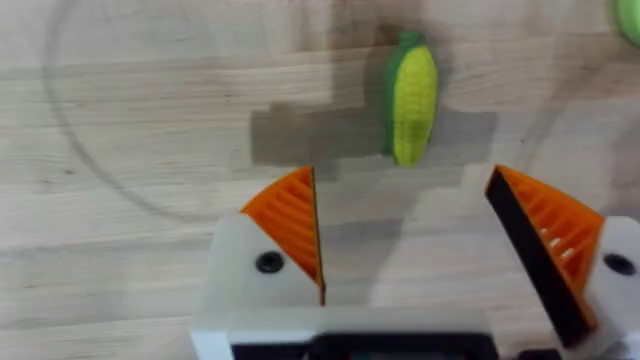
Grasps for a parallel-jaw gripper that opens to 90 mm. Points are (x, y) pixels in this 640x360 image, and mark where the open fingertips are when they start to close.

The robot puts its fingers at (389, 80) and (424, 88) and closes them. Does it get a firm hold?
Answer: No

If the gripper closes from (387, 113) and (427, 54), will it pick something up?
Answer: No

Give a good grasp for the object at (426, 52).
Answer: [[366, 99], [443, 100]]

